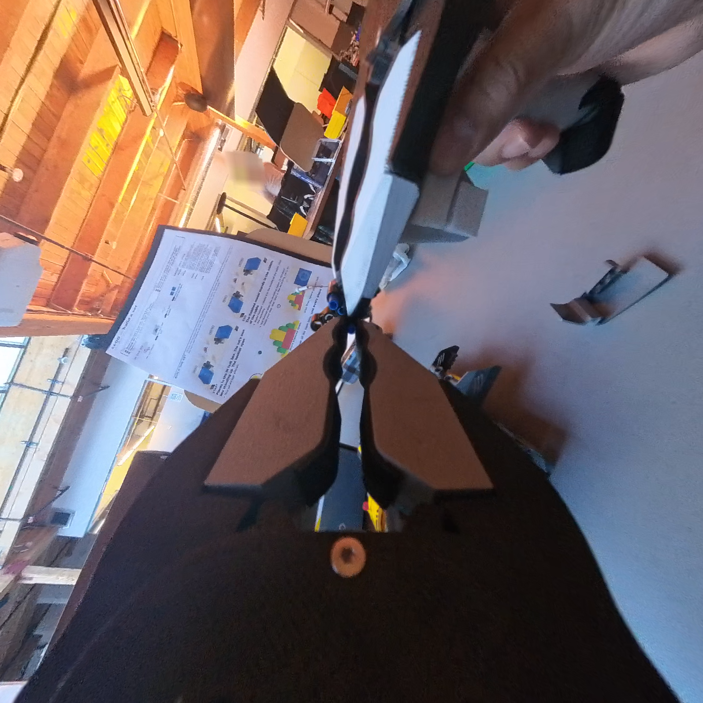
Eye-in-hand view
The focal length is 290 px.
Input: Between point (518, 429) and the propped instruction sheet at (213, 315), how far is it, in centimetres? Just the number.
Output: 49.5
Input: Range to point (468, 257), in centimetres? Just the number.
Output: 35.3
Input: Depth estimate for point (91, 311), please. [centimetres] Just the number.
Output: 487.7
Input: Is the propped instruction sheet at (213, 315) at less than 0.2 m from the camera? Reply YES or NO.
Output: NO
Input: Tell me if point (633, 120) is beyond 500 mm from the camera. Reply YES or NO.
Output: NO
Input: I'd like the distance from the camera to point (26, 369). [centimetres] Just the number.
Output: 467.9
